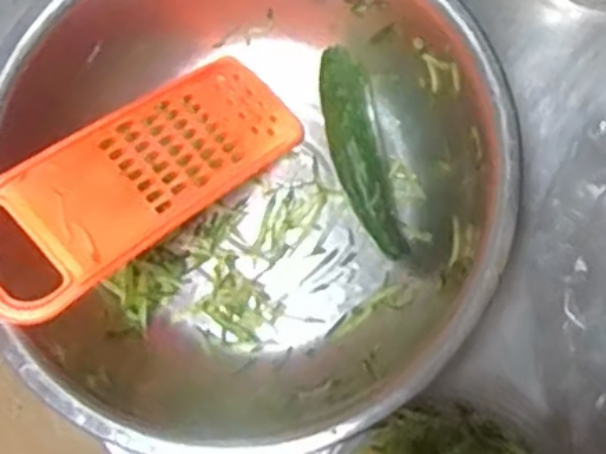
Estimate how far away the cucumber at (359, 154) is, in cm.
59.3
